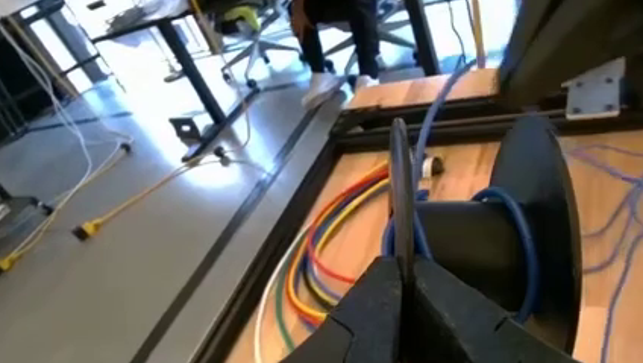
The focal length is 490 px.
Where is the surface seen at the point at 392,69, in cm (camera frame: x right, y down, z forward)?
(41.9, -65.9, 290.3)

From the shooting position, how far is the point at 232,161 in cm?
277.2

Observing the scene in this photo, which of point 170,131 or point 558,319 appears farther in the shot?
point 170,131

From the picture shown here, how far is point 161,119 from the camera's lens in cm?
375.8

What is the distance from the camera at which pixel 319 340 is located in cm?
6.7

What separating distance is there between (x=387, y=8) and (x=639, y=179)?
100.66 inches

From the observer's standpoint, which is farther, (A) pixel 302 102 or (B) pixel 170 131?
(B) pixel 170 131

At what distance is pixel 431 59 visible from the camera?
93.48 inches

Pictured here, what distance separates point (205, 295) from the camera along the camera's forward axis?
6.304 ft

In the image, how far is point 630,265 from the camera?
0.374 m

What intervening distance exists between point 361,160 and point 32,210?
3064 millimetres

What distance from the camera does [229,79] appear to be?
356.5cm

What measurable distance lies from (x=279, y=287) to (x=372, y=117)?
0.947 feet

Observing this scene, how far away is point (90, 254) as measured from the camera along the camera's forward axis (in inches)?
99.00

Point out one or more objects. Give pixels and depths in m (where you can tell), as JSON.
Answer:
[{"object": "black spool", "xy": [495, 240], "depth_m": 0.130}, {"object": "blue cord", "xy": [417, 227]}]

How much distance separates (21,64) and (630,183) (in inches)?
190.85

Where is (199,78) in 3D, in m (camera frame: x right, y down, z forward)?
(-0.738, -0.624, 3.049)

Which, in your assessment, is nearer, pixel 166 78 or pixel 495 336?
pixel 495 336
